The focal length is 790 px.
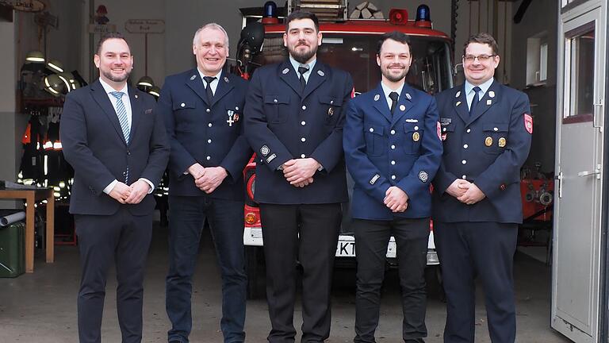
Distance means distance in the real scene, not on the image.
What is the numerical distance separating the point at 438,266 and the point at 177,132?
2.41 meters

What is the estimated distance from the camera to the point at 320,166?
450 centimetres

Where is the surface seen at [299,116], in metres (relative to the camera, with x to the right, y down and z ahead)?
(-0.03, -0.32, 4.58)

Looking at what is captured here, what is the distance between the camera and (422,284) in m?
4.55

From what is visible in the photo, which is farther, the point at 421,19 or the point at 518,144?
the point at 421,19

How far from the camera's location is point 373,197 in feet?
14.6

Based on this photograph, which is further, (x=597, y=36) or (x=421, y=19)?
(x=421, y=19)

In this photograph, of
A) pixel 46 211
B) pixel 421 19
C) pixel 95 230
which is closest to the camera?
pixel 95 230

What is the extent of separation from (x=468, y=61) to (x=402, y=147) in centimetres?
63

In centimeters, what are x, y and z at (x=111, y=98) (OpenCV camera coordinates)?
(-106, -40, 436)

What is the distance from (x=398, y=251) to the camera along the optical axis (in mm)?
4602

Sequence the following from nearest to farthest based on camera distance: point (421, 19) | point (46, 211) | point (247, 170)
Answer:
point (247, 170) → point (421, 19) → point (46, 211)

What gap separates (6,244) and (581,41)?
549 cm

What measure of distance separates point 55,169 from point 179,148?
19.8 feet

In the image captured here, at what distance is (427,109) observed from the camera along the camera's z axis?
14.8 feet

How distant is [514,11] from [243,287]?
34.1 feet

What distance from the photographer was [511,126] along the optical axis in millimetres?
4473

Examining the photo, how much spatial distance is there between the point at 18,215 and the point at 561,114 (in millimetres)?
5388

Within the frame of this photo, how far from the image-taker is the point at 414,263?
4.52m

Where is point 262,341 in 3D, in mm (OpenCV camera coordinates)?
(-279, 1135, 5305)

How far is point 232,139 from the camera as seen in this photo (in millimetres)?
4840

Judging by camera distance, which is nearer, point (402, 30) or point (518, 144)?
point (518, 144)

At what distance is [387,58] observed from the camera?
14.8ft
